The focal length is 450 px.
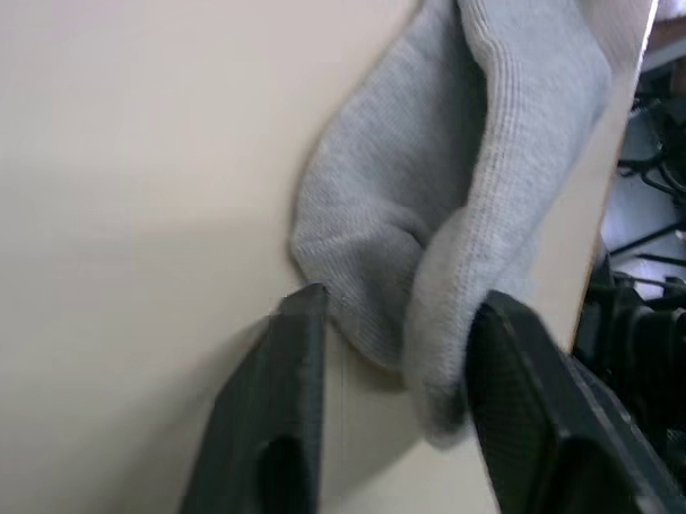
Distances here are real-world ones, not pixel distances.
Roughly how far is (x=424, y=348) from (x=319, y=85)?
0.066 m

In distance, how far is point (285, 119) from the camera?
99mm

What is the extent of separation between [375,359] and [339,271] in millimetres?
22

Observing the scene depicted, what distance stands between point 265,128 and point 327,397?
0.199 feet

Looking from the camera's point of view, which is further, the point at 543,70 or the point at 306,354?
the point at 543,70

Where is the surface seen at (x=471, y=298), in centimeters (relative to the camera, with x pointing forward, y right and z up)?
(7.7, 2.2, -0.7)

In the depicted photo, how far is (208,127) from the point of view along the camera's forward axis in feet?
0.298

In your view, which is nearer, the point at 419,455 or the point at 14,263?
the point at 14,263

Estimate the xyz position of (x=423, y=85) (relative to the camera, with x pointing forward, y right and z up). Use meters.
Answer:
(0.120, 0.022, 0.046)

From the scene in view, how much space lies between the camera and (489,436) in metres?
0.073

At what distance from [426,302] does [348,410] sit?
0.118ft

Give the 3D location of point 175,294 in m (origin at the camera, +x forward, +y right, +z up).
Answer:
(0.083, -0.031, -0.007)

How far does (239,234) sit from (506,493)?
6.6 cm

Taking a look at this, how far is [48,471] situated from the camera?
2.72 inches

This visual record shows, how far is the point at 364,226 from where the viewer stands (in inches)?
3.99

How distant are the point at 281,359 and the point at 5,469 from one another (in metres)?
0.045

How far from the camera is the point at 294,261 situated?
0.315 feet

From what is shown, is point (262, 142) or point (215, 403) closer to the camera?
point (215, 403)

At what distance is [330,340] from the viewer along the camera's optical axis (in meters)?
0.102

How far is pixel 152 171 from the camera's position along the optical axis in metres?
0.084

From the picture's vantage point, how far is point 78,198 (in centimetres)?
7.7
